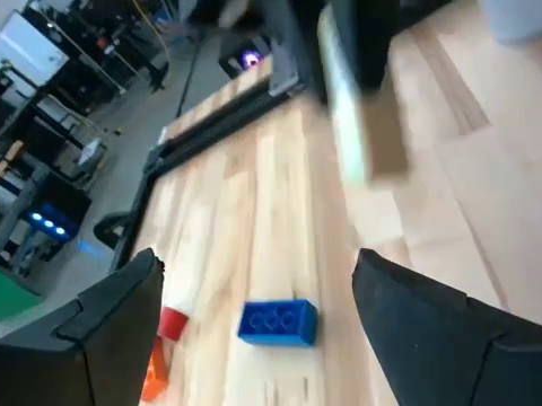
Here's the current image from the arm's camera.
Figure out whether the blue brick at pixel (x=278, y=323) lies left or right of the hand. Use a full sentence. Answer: Aligning the TCP with the blue brick at pixel (x=278, y=323) requires a shift to the right.
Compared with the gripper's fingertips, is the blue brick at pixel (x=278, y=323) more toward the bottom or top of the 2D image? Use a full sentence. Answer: The blue brick at pixel (x=278, y=323) is closer to the bottom edge than the gripper's fingertips.
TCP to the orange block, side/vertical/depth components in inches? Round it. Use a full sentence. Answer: I can touch the orange block with my fingertips by moving 3 in left, 9 in down and 7 in forward.
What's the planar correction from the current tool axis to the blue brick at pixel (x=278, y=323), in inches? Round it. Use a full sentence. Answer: The in-plane displacement from the gripper axis to the blue brick at pixel (x=278, y=323) amounts to 1 in right and 5 in down.
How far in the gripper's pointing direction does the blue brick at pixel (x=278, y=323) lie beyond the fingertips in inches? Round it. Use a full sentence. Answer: Along the gripper's pointing direction, the blue brick at pixel (x=278, y=323) lies ahead of the fingertips by 6 in.
